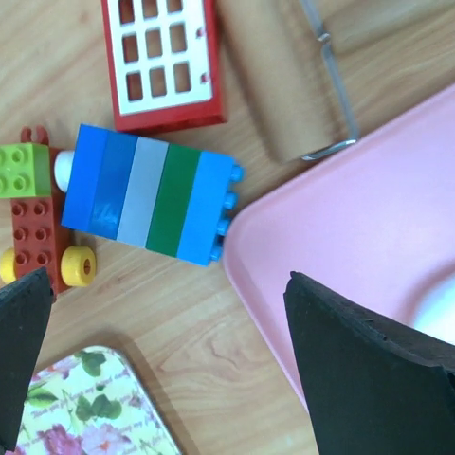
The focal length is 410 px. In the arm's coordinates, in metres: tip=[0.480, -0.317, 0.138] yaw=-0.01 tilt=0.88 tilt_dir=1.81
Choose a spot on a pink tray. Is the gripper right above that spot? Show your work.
Pink tray: at (439, 196)
Where the gripper would land: (212, 255)
Offset right in the image: about 0.122 m
Offset up in the image: about 0.034 m
Image right, in the arm's axes = (cos(yaw), sin(yaw)) = (cos(-0.01), sin(-0.01)) = (1.000, -0.010)
Image up, in the arm's axes = (-sin(yaw), cos(yaw)) = (0.010, 1.000)
Move = offset right * image right + offset up * image up = 0.122 * (1.000, -0.010) + 0.034 * (0.010, 1.000) = (0.122, 0.033) m
Target = tip + move = (0.480, -0.317) + (0.122, 0.033) = (0.602, -0.284) m
Distance to move = sqrt(0.122^2 + 0.033^2) = 0.126 m
Lined up (within 0.02 m)? 0.126 >= 0.02, so no
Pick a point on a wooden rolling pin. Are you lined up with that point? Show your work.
Wooden rolling pin: at (274, 45)
Where the gripper would land: (212, 255)
Offset right in the image: about 0.033 m
Offset up in the image: about 0.114 m
Image right, in the arm's axes = (cos(yaw), sin(yaw)) = (cos(-0.01), sin(-0.01)) = (1.000, -0.010)
Image up, in the arm's axes = (-sin(yaw), cos(yaw)) = (0.010, 1.000)
Move = offset right * image right + offset up * image up = 0.033 * (1.000, -0.010) + 0.114 * (0.010, 1.000) = (0.034, 0.114) m
Target = tip + move = (0.480, -0.317) + (0.034, 0.114) = (0.514, -0.203) m
Distance to move = sqrt(0.034^2 + 0.114^2) = 0.119 m
Lined up (within 0.02 m)? 0.119 >= 0.02, so no
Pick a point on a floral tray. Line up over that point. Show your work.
Floral tray: at (89, 416)
Where the gripper would land: (212, 255)
Offset right in the image: about -0.095 m
Offset up in the image: about -0.124 m
Image right, in the arm's axes = (cos(yaw), sin(yaw)) = (cos(-0.01), sin(-0.01)) = (1.000, -0.010)
Image up, in the arm's axes = (-sin(yaw), cos(yaw)) = (0.010, 1.000)
Move = offset right * image right + offset up * image up = -0.095 * (1.000, -0.010) + (-0.124) * (0.010, 1.000) = (-0.096, -0.123) m
Target = tip + move = (0.480, -0.317) + (-0.096, -0.123) = (0.384, -0.440) m
Distance to move = sqrt((-0.096)^2 + (-0.123)^2) = 0.156 m
Lined up before the move (within 0.02 m)? 0.156 >= 0.02, so no
